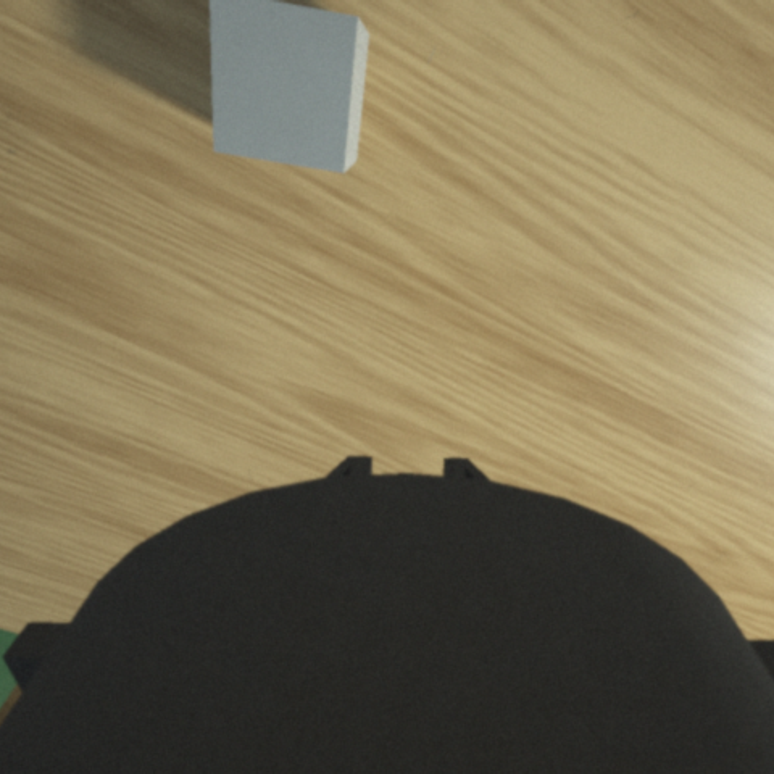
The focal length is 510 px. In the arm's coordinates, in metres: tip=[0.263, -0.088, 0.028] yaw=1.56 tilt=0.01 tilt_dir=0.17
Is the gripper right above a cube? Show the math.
Cube: pixel (287, 83)
Spot straight below the gripper: (409, 309)
Offset right in the picture ≈ -0.033 m
Offset up in the picture ≈ 0.075 m
Picture right, in the arm's axes = (cos(yaw), sin(yaw)) = (cos(1.56), sin(1.56)) = (0.011, 1.000)
Picture up, in the arm's axes = (-sin(yaw), cos(yaw)) = (-1.000, 0.011)
Move = offset right · picture right + offset up · picture up = -0.033 · (0.011, 1.000) + 0.075 · (-1.000, 0.011) = (-0.075, -0.032) m
Target = tip + move = (0.263, -0.088) + (-0.075, -0.032) = (0.188, -0.120) m
Length of the move = √((-0.075)² + (-0.032)²) = 0.082 m
Lined up (within 0.02 m)? 0.082 ≥ 0.02, so no
